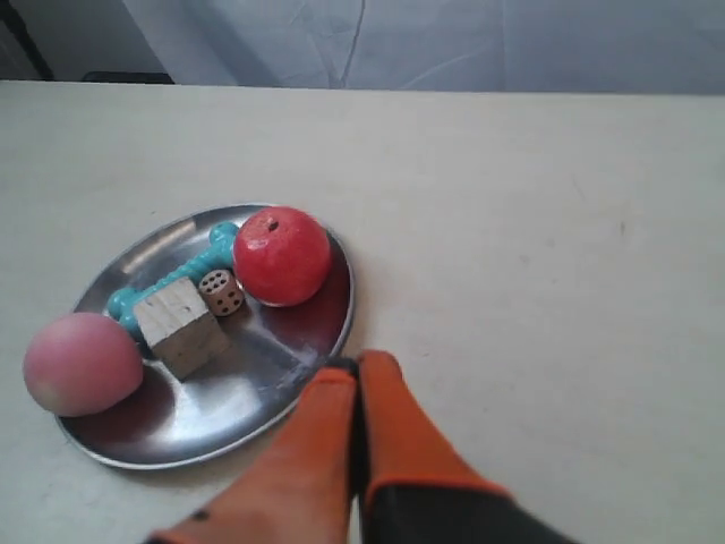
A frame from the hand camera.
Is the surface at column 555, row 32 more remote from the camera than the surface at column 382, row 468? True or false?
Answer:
True.
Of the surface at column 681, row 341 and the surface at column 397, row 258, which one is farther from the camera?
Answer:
surface at column 397, row 258
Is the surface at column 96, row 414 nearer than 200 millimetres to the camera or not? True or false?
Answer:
False.
